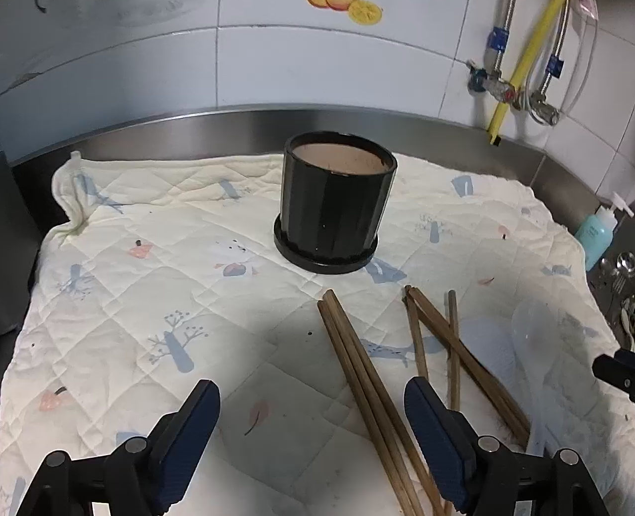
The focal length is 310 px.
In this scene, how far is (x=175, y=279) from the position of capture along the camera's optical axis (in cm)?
27.5

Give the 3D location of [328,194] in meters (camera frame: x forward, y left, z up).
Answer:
(0.250, -0.009, 0.053)

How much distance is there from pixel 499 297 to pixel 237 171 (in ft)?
1.16

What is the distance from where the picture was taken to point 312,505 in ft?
0.50

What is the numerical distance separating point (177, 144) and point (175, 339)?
0.24 metres

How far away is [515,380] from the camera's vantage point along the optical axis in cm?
23.4

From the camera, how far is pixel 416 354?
0.802 ft

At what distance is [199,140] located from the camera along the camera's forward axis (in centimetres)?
33.8

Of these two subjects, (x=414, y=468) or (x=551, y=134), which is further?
(x=551, y=134)

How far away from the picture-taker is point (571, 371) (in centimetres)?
24.5

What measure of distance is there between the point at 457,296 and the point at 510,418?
0.468ft

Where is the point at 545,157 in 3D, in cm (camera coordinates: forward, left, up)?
(50.4, -48.6, 23.6)

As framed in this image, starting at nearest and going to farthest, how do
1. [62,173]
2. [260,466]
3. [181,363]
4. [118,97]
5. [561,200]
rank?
1. [260,466]
2. [181,363]
3. [62,173]
4. [118,97]
5. [561,200]

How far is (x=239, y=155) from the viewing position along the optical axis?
1.208ft

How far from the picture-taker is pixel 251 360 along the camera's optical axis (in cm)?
22.6

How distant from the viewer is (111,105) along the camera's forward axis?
0.933ft

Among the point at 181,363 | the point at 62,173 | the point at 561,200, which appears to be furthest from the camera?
the point at 561,200

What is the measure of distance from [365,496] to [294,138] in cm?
30.6

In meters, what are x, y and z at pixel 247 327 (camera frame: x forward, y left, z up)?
(0.249, 0.058, -0.057)

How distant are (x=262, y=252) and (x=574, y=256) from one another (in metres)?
0.49

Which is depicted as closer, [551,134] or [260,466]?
[260,466]

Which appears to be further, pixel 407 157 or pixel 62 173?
pixel 407 157

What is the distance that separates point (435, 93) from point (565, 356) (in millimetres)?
404
